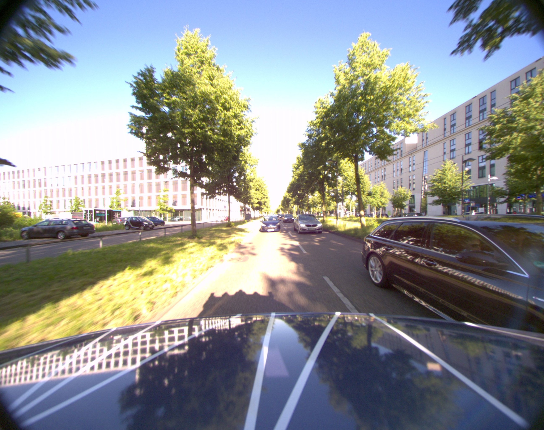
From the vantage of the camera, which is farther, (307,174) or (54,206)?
(54,206)

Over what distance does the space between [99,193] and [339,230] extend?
66.9 metres

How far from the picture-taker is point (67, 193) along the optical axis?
57018 millimetres

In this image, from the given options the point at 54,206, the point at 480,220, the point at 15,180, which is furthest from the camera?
the point at 15,180

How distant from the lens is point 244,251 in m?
8.93

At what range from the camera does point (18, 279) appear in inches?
183

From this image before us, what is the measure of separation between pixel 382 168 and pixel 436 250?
272ft

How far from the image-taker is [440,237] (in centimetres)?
350

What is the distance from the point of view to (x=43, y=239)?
46.9 ft

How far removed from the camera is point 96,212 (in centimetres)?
2814

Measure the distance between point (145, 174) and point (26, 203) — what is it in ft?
169

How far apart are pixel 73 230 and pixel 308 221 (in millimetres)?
17451

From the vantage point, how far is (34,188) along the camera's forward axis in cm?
6118

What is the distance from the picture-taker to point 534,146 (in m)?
11.1

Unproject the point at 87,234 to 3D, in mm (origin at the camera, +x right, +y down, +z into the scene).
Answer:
(-13977, 1309, 14396)

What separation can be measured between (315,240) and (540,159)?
14.5 meters

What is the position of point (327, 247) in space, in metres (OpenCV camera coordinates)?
(2.66, 1.49, 9.36)

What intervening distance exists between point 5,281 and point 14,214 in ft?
80.0

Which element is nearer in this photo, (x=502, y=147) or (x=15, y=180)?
(x=502, y=147)

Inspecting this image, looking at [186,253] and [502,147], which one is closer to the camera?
[186,253]

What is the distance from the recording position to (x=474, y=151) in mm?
39877

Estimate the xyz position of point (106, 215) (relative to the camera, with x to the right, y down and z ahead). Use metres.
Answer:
(-25.32, -0.25, 29.13)

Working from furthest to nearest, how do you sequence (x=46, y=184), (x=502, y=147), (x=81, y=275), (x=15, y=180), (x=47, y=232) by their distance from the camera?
(x=15, y=180), (x=46, y=184), (x=47, y=232), (x=502, y=147), (x=81, y=275)
